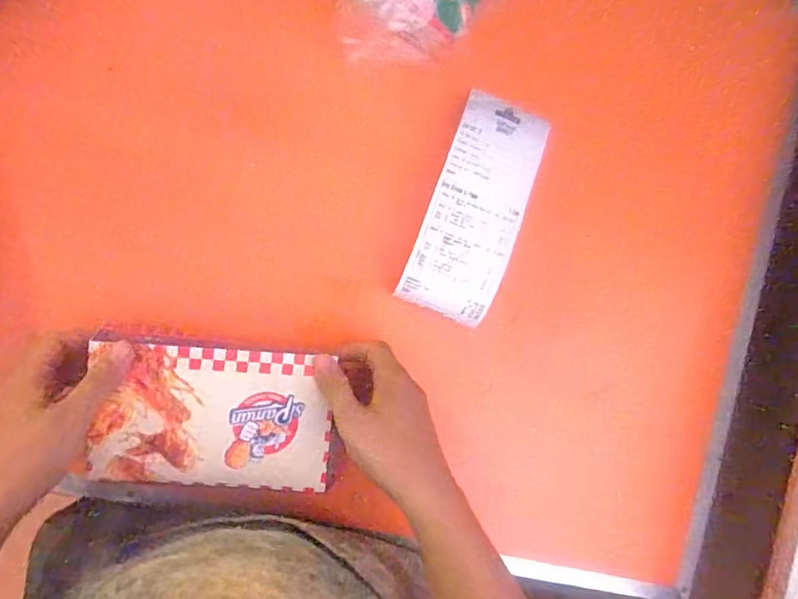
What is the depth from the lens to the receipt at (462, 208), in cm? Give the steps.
Opposite edges: (516, 107), (438, 313)
Physical span across the view: about 18.9 cm
Span in the image = sqrt((516 - 438)^2 + (313 - 107)^2) = 220 px
Focal length: about 550 px
Depth = focal length * physical span / span in the image = 550 * 18.9 / 220 = 47.2 cm
